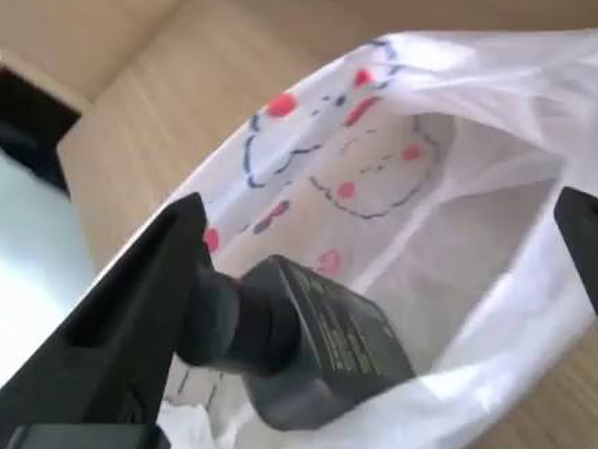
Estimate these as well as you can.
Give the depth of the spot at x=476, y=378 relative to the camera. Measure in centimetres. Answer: around 14 cm
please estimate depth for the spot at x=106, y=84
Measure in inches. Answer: around 23 in
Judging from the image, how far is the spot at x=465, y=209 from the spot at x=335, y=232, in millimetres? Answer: around 83 mm
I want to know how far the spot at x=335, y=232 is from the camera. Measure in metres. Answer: around 0.29 m
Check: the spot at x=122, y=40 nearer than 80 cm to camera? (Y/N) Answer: Y
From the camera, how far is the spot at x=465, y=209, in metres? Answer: around 0.25 m
